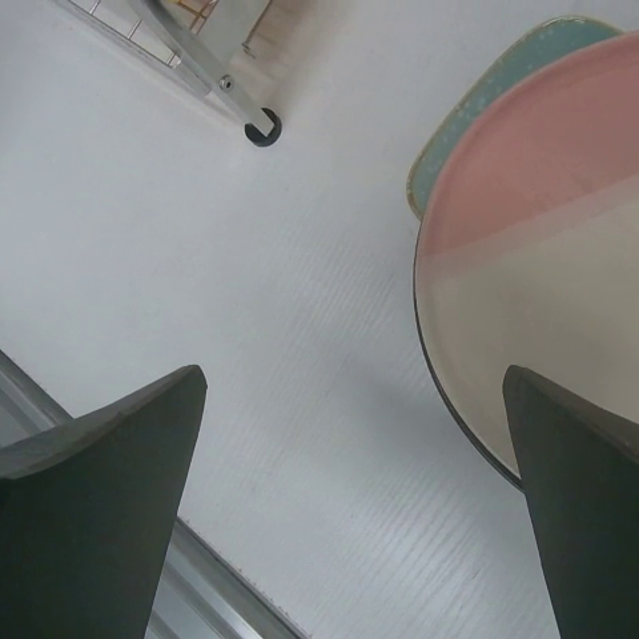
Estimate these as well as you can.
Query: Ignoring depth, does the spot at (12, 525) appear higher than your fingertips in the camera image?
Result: no
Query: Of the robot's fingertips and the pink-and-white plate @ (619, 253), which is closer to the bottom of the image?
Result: the robot's fingertips
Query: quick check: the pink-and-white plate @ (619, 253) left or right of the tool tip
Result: right
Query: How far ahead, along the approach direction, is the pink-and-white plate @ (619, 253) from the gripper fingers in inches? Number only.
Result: 3.1
